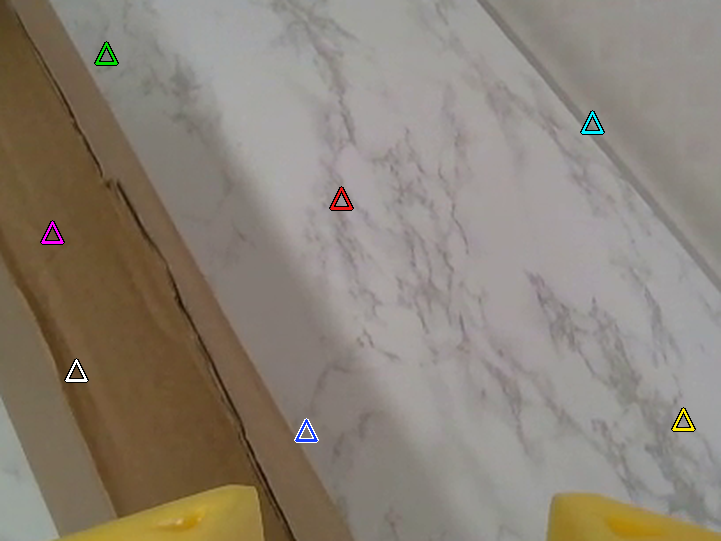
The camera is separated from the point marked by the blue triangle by 396 mm.
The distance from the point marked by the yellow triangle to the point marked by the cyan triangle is 300 mm.
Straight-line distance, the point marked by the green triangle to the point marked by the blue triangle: 310 mm.
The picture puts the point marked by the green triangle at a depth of 507 mm.
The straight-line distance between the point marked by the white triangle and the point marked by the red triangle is 307 mm.
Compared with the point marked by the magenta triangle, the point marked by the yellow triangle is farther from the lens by 247 mm.
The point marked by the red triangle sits 499 mm from the camera.
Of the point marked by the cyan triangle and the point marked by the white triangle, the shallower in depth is the point marked by the white triangle.
